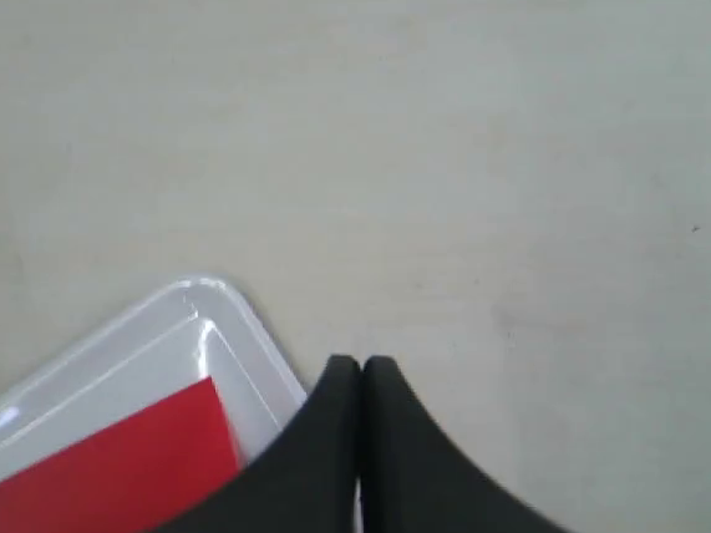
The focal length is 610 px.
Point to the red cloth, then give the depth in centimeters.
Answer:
[100,485], 29.3 centimeters

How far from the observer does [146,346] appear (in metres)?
0.308

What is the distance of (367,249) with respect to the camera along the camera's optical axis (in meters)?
0.314

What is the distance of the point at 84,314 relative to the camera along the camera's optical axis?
0.313 meters

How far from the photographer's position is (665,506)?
0.286 metres

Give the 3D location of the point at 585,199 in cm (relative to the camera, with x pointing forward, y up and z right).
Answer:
(31.4, 3.4, 11.7)

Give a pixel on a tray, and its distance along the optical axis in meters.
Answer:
(209, 300), 0.312 meters

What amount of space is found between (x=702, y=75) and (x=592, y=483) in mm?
214

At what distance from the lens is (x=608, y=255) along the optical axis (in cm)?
30.9

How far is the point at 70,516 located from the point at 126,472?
31 mm

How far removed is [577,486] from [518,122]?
0.589 feet

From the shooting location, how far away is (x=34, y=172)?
0.327 meters

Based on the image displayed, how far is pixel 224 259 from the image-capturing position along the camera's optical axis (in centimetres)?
31.6

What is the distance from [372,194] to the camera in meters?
0.318

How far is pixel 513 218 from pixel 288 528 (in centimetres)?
27.1

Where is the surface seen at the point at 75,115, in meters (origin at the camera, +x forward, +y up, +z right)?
(0.332, 0.082, -0.152)
